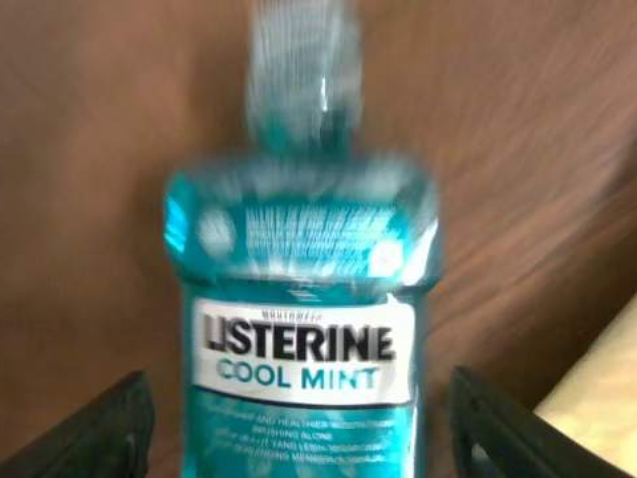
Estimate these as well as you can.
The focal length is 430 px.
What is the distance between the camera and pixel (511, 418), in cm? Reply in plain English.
Relative to the camera, pixel (511, 418) sits at a depth of 7.0 centimeters.

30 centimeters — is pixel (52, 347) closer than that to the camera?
yes

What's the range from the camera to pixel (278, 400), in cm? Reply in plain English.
The range from the camera to pixel (278, 400) is 10.8 centimeters.

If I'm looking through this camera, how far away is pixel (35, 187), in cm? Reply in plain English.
From the viewpoint of this photo, pixel (35, 187) is 16.6 centimeters away.

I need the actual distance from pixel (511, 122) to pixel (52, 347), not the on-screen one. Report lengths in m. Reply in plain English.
The segment joining pixel (511, 122) and pixel (52, 347) has a length of 0.185 meters.

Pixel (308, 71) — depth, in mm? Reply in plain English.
From the lens, pixel (308, 71) is about 118 millimeters away.

